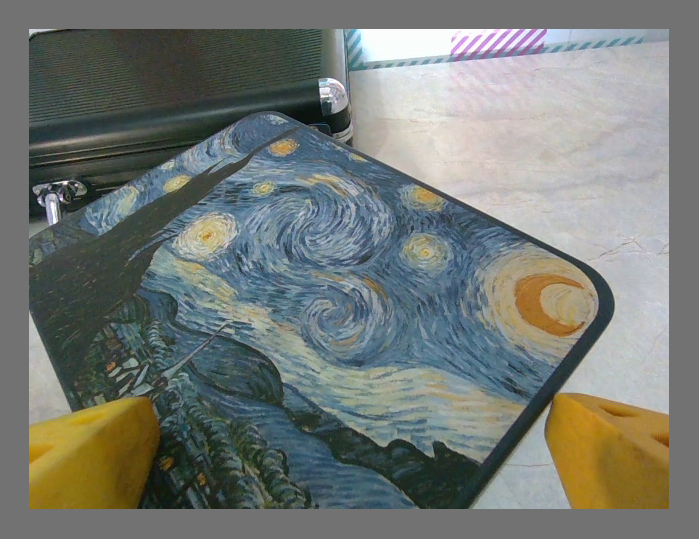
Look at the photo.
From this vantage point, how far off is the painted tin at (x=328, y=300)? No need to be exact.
5 inches.
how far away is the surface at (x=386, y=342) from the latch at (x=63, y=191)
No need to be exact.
10 inches.
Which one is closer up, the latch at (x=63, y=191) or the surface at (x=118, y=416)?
The surface at (x=118, y=416).
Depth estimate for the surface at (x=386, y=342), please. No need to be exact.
4 inches.
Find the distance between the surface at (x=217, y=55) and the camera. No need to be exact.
11 inches.
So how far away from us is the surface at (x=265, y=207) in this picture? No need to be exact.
6 inches.
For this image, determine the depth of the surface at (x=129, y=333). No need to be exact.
5 inches.
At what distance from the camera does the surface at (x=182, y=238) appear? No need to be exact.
6 inches.
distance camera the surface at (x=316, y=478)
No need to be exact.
3 inches.
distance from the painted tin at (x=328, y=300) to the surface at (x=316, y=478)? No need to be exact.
2 inches.
